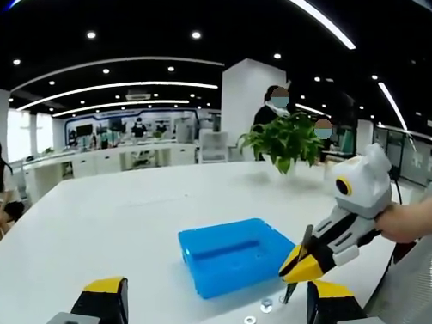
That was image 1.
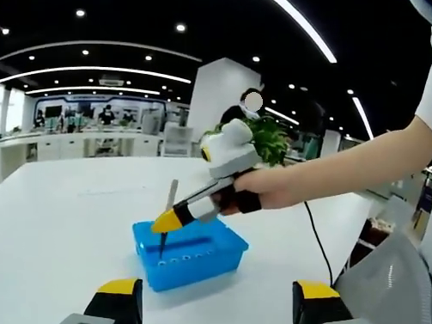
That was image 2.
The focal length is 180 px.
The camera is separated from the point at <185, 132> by 3052 mm.
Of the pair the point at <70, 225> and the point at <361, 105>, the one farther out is the point at <361, 105>.
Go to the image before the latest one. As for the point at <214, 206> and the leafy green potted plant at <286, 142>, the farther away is the leafy green potted plant at <286, 142>.
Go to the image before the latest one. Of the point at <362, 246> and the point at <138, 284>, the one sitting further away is the point at <362, 246>.
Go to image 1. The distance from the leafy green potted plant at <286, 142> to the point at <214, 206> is 384 mm.
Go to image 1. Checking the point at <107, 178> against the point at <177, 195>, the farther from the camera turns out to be the point at <107, 178>.
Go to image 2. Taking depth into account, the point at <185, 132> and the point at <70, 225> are 2846 mm apart.
